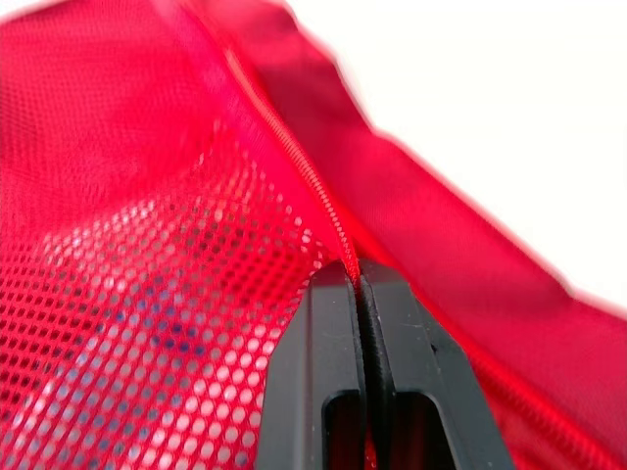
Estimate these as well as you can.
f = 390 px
Depth to the zipper @ (x=300, y=171), please. Around 0.111 m
in the picture how much farther away point (x=84, y=93) is than point (x=83, y=340) Around 0.053 m
From the camera, how far is point (x=373, y=282)? Around 0.076 m
How far into the scene is point (x=348, y=124), counting from the camera? Around 0.148 m
Does point (x=29, y=129) lie beyond 0.07 m of the camera? (yes/no) Yes
the depth at point (x=183, y=248)? Around 0.116 m
the depth at point (x=127, y=211)? Around 0.128 m
